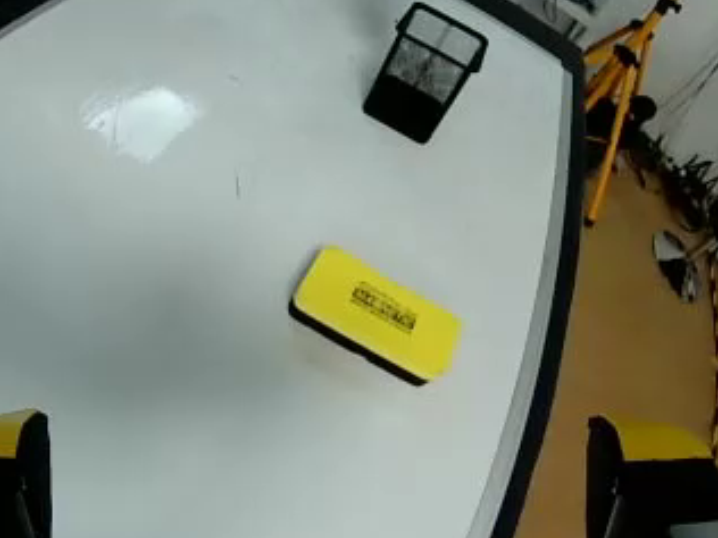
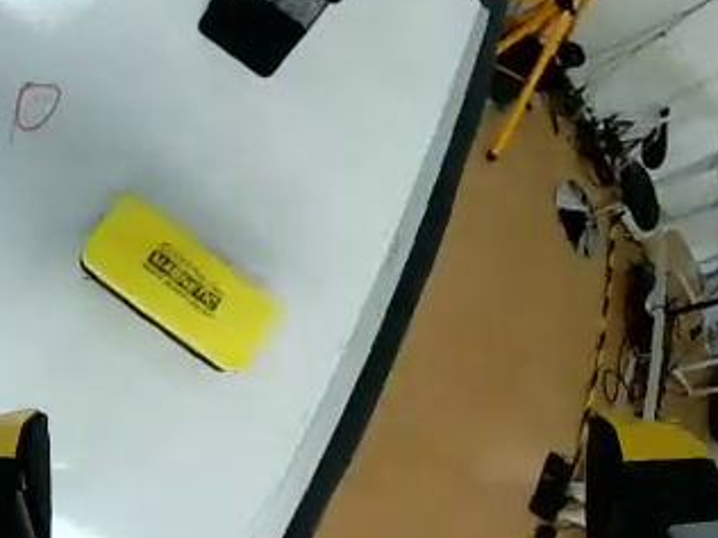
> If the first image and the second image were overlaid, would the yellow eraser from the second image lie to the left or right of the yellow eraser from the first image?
left
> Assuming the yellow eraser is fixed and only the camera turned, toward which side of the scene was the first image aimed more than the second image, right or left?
left
